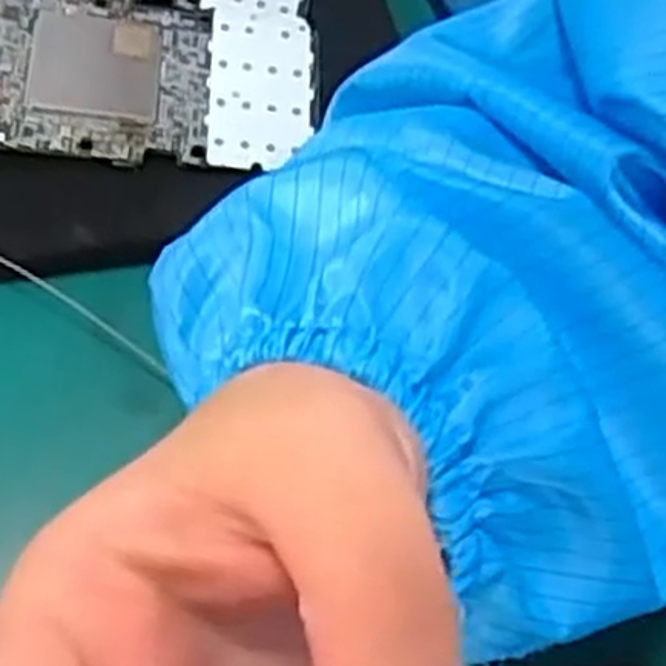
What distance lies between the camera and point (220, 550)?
15.6 centimetres

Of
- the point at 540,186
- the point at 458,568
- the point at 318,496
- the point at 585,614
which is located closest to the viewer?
the point at 318,496

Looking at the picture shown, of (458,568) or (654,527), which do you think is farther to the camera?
(654,527)

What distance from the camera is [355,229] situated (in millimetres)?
226

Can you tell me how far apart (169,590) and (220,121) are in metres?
0.23

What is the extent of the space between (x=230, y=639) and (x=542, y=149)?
0.16 meters

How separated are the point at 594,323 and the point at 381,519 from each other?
0.12 m

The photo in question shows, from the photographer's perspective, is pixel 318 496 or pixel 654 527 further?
pixel 654 527

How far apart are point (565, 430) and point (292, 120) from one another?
0.19 meters

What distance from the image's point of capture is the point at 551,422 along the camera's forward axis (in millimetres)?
217

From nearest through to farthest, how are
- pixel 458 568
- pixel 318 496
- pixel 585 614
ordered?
pixel 318 496
pixel 458 568
pixel 585 614

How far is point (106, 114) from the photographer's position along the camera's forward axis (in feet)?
1.16

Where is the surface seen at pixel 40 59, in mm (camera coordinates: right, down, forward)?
(-95, -89, 356)

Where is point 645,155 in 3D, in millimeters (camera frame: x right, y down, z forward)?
(71, -41, 274)

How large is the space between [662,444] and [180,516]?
0.438 feet

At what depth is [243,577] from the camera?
15.6cm

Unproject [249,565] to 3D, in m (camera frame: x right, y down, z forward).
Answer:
(-0.012, 0.033, 0.156)

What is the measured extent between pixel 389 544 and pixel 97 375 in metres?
0.22

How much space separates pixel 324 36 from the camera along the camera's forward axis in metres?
0.39

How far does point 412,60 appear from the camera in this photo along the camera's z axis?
0.33 m

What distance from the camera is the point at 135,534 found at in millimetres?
154

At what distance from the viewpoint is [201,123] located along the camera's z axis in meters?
0.36

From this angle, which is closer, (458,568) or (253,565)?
(253,565)
